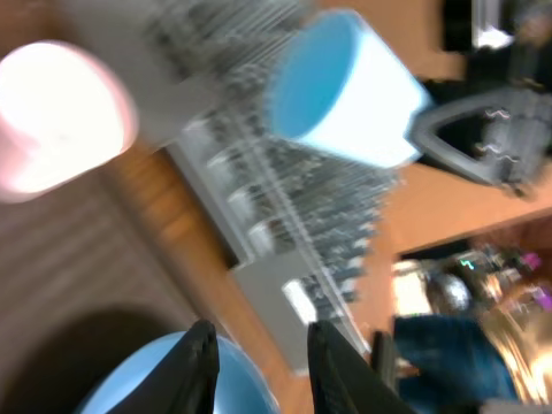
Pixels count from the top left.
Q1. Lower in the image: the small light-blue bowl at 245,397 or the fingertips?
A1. The small light-blue bowl at 245,397 is lower in the image.

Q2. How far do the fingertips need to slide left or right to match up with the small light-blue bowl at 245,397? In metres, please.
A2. My estimate is 0.016 m to the left.

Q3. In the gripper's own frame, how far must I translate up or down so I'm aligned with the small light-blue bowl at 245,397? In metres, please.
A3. The gripper should go 0.214 m down.

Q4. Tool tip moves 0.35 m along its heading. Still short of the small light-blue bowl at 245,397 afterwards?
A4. Nope

